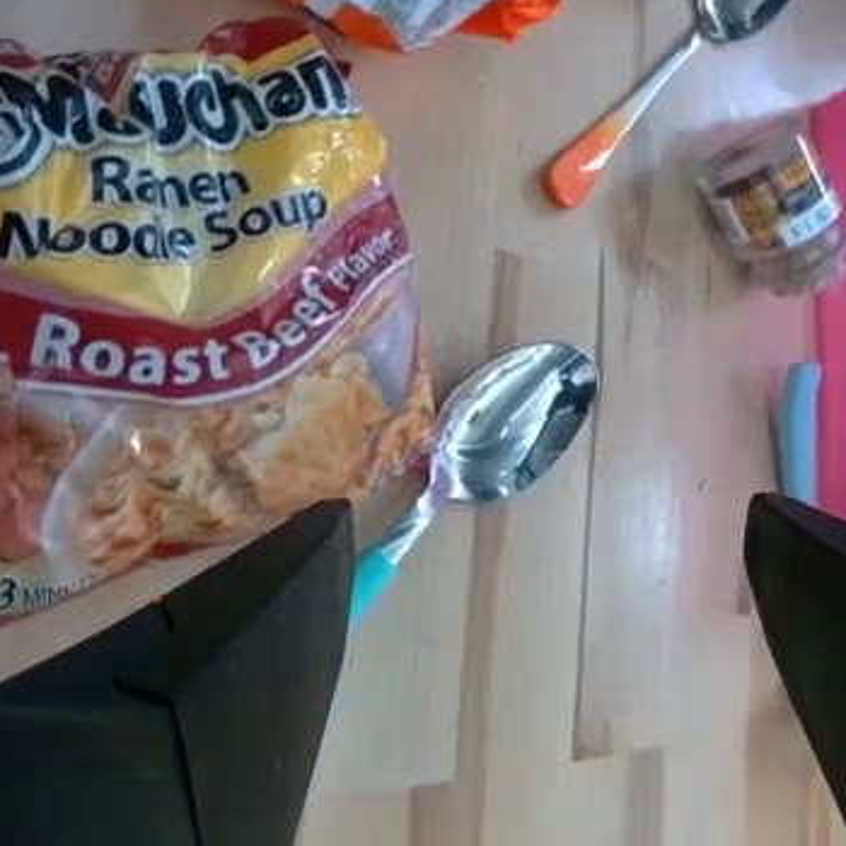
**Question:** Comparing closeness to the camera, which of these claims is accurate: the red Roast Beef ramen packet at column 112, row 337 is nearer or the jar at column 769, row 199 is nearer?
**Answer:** the red Roast Beef ramen packet is nearer

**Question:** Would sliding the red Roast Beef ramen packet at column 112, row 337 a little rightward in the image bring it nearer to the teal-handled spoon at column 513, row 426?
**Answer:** yes

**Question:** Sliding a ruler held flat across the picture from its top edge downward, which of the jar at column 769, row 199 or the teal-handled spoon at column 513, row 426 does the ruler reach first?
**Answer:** the jar

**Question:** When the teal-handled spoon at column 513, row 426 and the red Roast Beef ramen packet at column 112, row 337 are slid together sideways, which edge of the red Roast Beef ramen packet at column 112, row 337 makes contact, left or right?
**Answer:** right

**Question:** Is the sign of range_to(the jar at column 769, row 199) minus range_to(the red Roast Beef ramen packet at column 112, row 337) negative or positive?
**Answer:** positive

